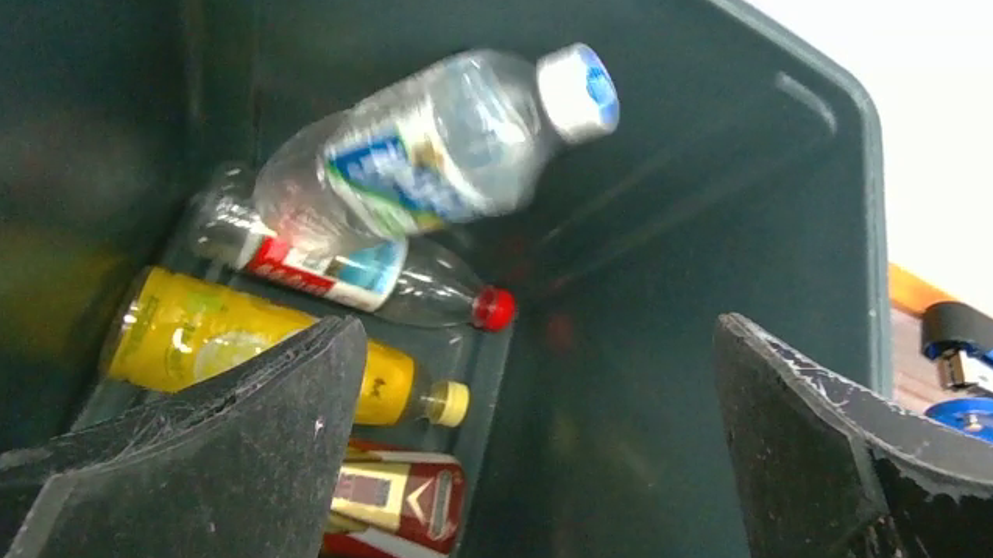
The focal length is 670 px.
Query: Figure out the distance from the fingertips to the bottle at (426, 159). I need it in mm.
Result: 158 mm
